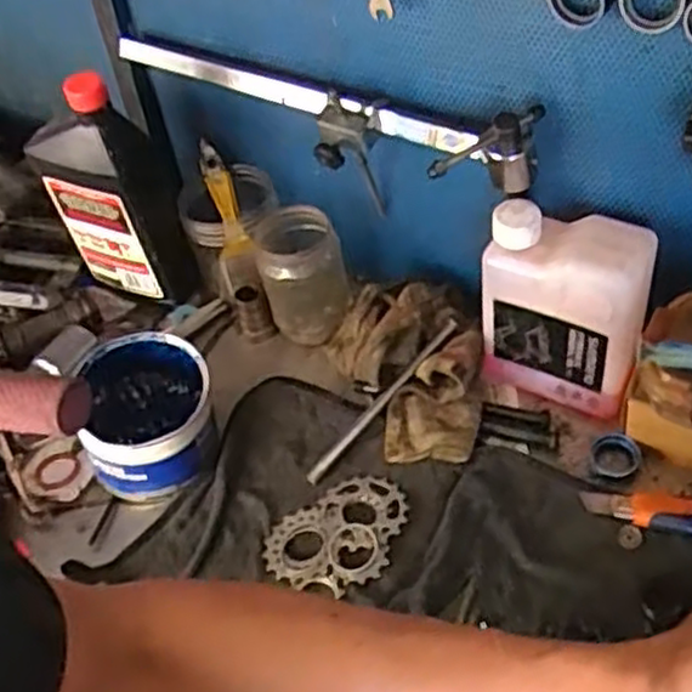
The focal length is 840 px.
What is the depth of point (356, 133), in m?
0.656
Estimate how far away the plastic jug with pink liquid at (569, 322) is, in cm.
67.4
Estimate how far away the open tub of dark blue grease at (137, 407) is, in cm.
66.5
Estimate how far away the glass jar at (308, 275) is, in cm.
76.5
